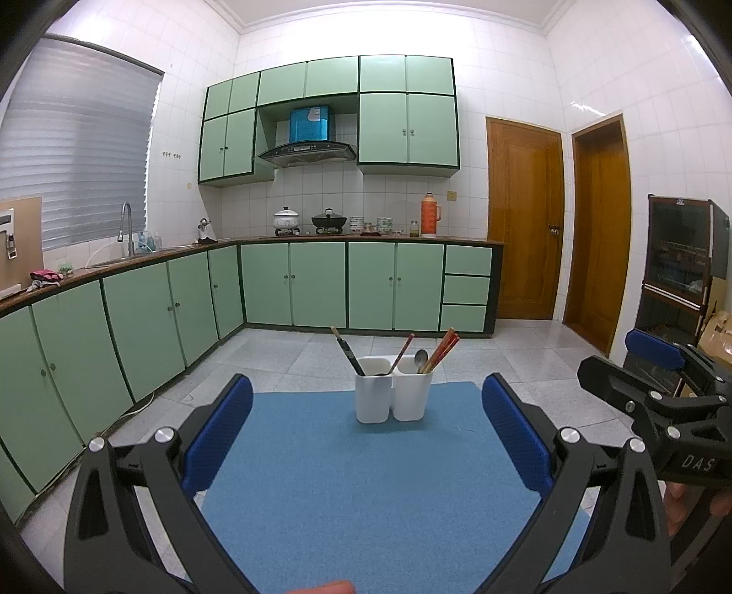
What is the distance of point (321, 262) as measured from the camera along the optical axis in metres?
2.119

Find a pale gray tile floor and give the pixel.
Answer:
(540, 361)

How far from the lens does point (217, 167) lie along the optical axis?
6.786ft

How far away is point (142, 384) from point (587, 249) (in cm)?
373.4

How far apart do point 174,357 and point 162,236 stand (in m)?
1.061

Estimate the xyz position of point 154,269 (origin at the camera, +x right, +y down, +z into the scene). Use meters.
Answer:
(-1.163, -0.165, 1.203)

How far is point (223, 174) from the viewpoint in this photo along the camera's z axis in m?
2.083

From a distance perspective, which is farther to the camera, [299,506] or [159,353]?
[159,353]

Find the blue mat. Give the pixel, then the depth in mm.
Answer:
(347,480), 382 mm

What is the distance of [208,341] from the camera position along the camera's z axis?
1.747 metres

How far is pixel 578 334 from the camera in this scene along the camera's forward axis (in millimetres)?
2148

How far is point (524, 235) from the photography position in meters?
2.407

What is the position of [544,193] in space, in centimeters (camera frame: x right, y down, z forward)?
(176.4, -106.2, 226.2)

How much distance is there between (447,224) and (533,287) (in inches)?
44.46

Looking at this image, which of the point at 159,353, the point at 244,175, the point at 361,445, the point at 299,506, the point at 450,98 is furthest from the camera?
the point at 244,175

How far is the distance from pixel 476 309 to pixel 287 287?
151.5cm

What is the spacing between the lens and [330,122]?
214.2cm

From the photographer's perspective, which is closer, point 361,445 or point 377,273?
point 361,445

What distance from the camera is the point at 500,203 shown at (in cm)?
235.0
